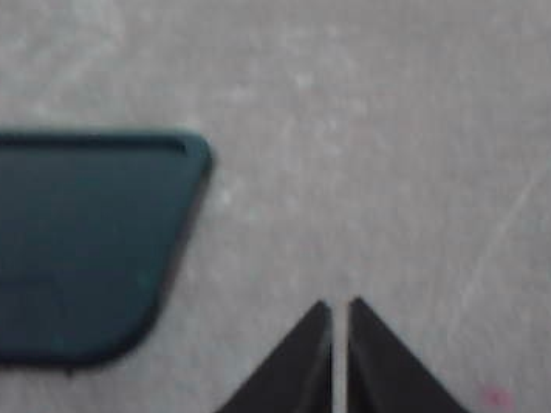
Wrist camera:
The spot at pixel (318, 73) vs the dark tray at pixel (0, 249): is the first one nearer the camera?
No
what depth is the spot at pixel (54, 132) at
Estimated at 41.1 centimeters.
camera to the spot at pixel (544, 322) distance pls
The spot at pixel (544, 322) sits about 27.8 centimeters away.
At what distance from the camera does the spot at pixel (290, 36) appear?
Maybe 52.3 centimeters.
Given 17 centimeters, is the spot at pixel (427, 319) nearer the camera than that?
No
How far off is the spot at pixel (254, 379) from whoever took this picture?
The depth is 9.5 centimeters.
